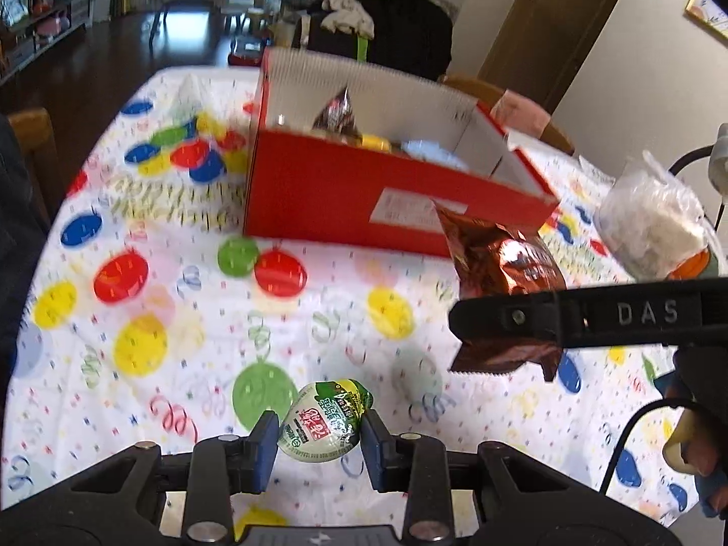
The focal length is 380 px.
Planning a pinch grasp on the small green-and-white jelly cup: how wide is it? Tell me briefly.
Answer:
Close to 29 mm.
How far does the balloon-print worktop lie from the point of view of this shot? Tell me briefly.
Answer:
The balloon-print worktop sits about 244 mm away.
